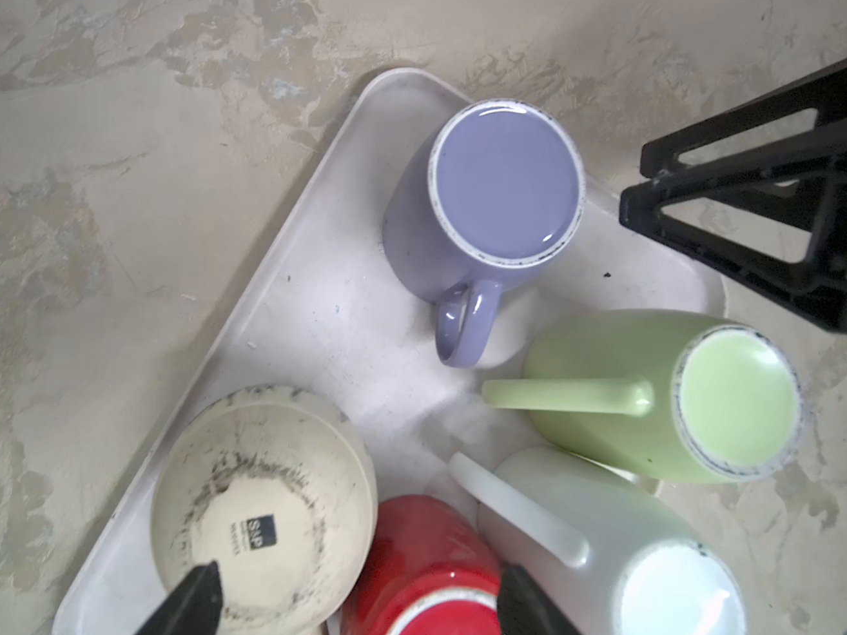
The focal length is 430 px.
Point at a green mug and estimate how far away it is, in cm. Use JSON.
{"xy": [665, 394], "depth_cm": 17.4}
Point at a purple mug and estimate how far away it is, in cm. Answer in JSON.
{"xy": [485, 206], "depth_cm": 19.1}
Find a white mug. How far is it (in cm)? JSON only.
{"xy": [618, 561], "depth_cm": 16.6}
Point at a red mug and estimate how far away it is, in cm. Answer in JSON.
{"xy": [420, 628], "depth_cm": 16.8}
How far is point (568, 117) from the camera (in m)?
0.30
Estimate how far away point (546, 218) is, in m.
0.19
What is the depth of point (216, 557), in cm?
16.1
